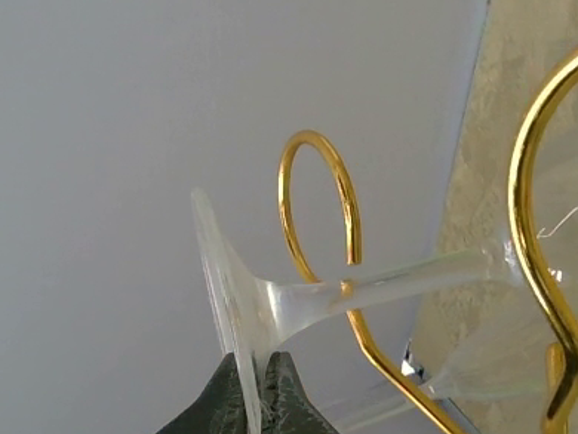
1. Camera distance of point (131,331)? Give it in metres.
0.520 metres
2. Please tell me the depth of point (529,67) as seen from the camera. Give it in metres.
0.462 metres
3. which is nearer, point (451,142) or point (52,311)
point (52,311)
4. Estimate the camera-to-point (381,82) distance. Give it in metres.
0.502 metres
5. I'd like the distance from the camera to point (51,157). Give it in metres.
0.413 metres
